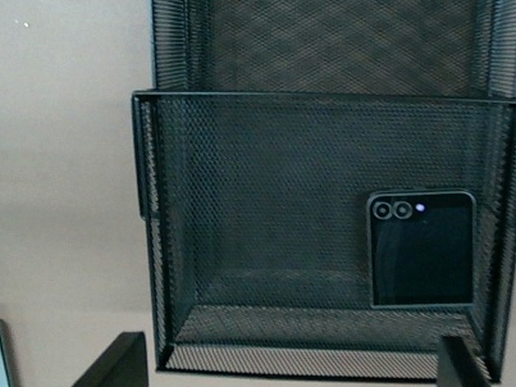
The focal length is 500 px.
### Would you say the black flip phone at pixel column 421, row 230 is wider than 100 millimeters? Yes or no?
No

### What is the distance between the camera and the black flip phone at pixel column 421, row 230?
About 332 millimeters

